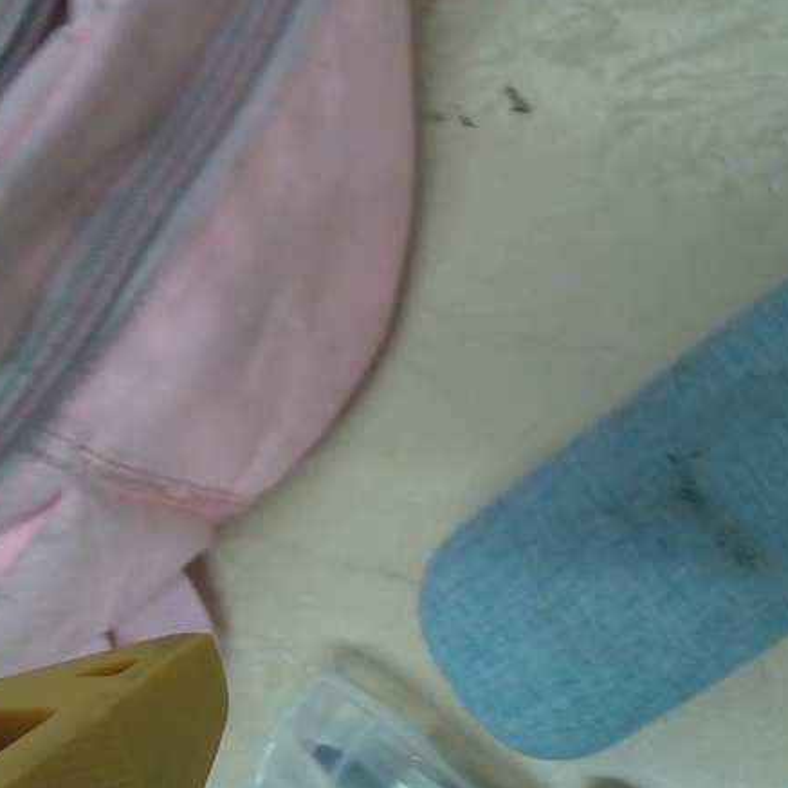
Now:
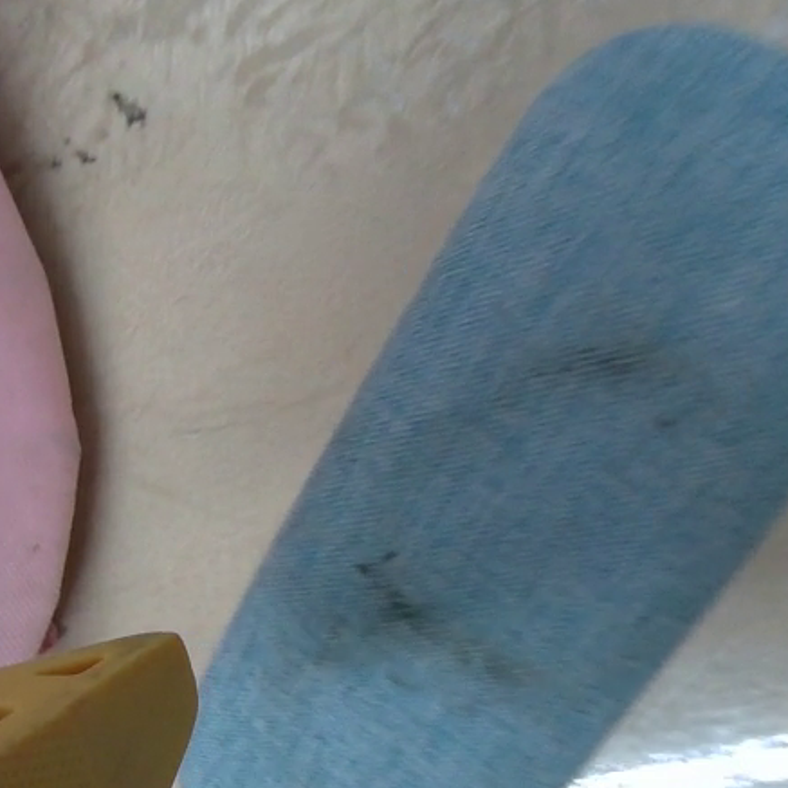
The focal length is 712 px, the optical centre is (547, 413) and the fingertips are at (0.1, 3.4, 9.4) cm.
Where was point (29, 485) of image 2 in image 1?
[354, 342]
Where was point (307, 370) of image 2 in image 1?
[592, 327]
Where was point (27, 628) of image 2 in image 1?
[301, 443]
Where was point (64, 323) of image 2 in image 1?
[411, 232]
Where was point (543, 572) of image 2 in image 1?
out of view
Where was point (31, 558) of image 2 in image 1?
[333, 393]
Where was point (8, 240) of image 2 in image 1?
[393, 159]
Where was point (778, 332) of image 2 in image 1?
out of view
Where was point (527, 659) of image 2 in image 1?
[766, 554]
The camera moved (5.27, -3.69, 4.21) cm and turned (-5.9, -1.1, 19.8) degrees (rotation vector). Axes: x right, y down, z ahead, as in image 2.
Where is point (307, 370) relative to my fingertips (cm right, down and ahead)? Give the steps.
Same point in image 1: (592, 327)
Lens distortion: small
With the camera's turn undone = (592, 327) rotated by (5.9, 1.1, -19.8) degrees = (561, 240)
Disparity in x = 561 − 307 = 254 px
Pixels from centre = 561 − 547 = 14 px
Depth = (focal length × move right − pixels from centre × move ahead) ÷ disparity = (712 × 5.27 − 14 × 4.21) ÷ 254 = (3752.24 − 58.94) ÷ 254 = 3693.3 ÷ 254 = 14.5 cm
Right of the camera = (x − centre x) × depth ÷ focal length = (307 − 547) × 14.5 ÷ 712 = -4.9 cm
Down from the camera = (y − centre y) × depth ÷ focal length = (370 − 413) × 14.5 ÷ 712 = -0.9 cm
Offset = (right, down, depth) − fingertips = (-4.9, -0.9, 14.5) − (0.1, 3.4, 9.4) = (-5.0, -4.3, 5.1) cm
Between the fingers? no
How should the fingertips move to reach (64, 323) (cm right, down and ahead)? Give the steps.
Same point in image 1: (411, 232)
Lens distortion: small
With the camera's turn undone = (411, 232) rotated by (5.9, 1.1, -19.8) degrees = (354, 211)
Disparity in x = 354 − 64 = 290 px
Pixels from centre = 354 − 547 = -193 px
Depth = (focal length × move right − pixels from centre × move ahead) ÷ disparity = (712 × 5.27 − (-193) × 4.21) ÷ 290 = (3752.24 − (-812.53)) ÷ 290 = 4564.77 ÷ 290 = 15.7 cm
Right of the camera ≈ -10.8 cm
Down from the camera ≈ -2.0 cm
Offset = (right, down, depth) − fingertips = (-10.8, -2.0, 15.7) − (0.1, 3.4, 9.4) = (-10.9, -5.4, 6.3) cm
Between the fingers? no
